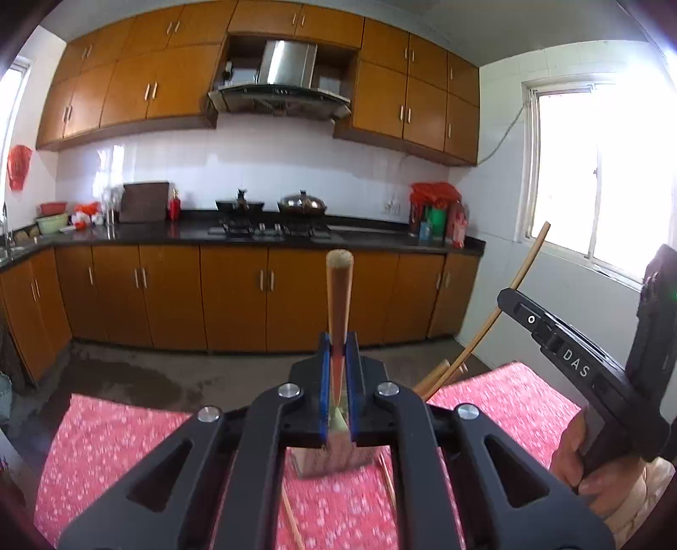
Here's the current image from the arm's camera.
**Question:** Depth reading at the surface at (326,384)?
**Answer:** 0.08 m.

**Question:** Between the surface at (326,384) and the surface at (346,213), what's the distance?
**Answer:** 1.97 m.

**Question:** Tell me the distance between the surface at (246,122) and the surface at (385,220).
**Answer:** 1.35 m.

**Question:** What's the straight distance from the surface at (242,279) over to the surface at (433,67)?
**Answer:** 2.04 m.

**Question:** How far back from the lens is the surface at (246,122)?
**Answer:** 1.55 m.

**Question:** I'm checking: the surface at (242,279) further than 0.7 m from the camera?
**Answer:** Yes.

**Question:** Out of the surface at (433,67) and the surface at (203,384), which is closer in?
**Answer:** The surface at (203,384).

